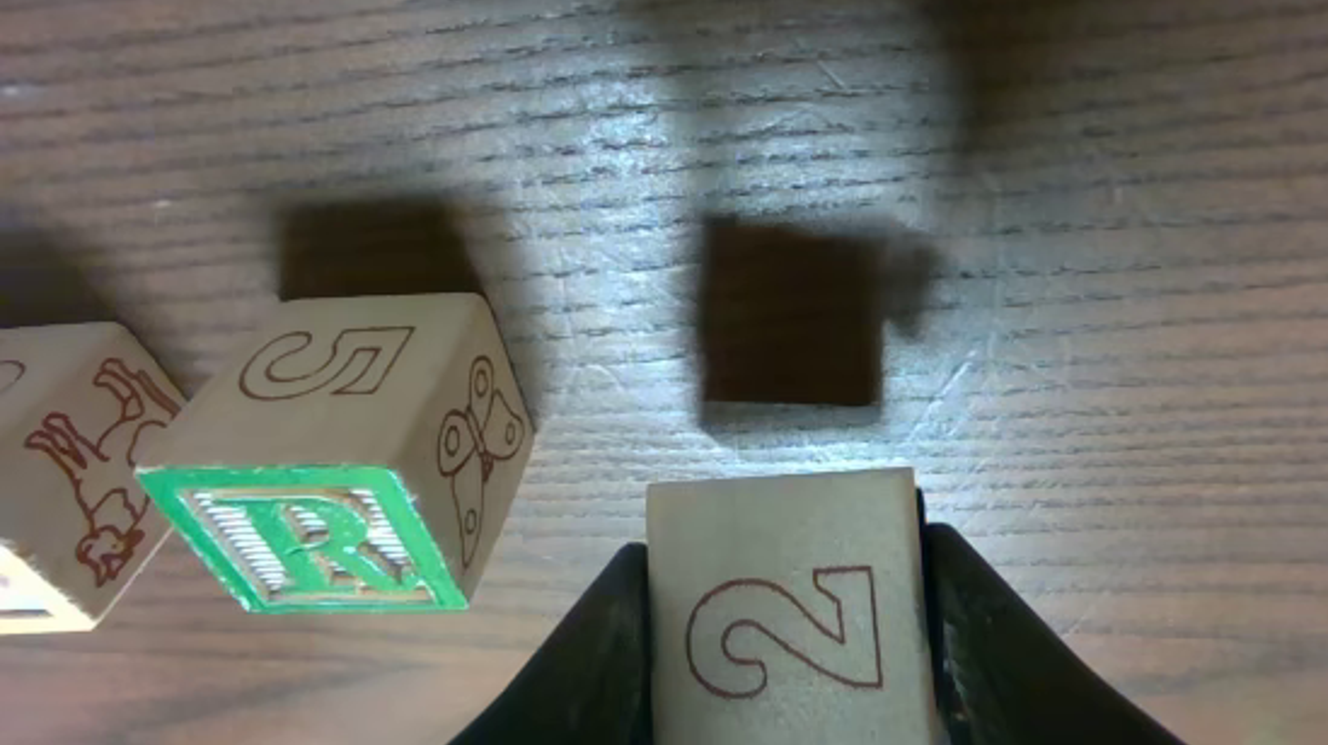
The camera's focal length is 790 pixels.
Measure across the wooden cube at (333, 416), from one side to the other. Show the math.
Physical size: about 3.9 cm
Edge pixels: (329, 301), (341, 610)
Apparent size = sqrt((341 - 329)^2 + (610 - 301)^2) = 309 px
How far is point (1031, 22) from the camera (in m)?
0.080
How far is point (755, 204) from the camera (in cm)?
9.4
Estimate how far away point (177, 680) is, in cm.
17.8
